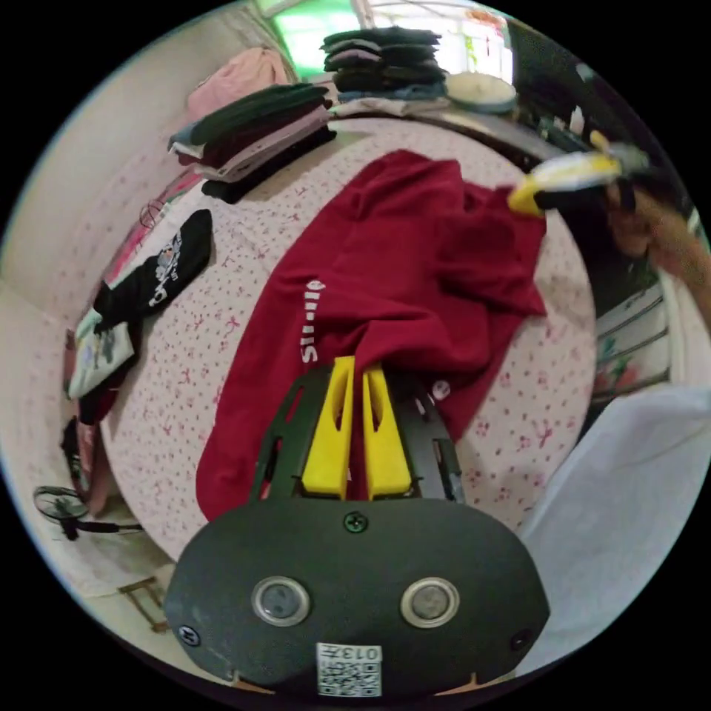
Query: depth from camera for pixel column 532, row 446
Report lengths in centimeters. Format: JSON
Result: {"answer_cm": 17.5}
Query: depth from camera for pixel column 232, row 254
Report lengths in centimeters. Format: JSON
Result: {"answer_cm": 32.3}
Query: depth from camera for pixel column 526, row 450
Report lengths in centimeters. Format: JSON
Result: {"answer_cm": 17.6}
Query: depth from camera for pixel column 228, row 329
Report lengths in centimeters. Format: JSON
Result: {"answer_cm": 27.3}
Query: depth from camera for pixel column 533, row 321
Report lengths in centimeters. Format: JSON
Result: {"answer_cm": 21.0}
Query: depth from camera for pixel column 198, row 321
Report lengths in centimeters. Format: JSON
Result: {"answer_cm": 29.3}
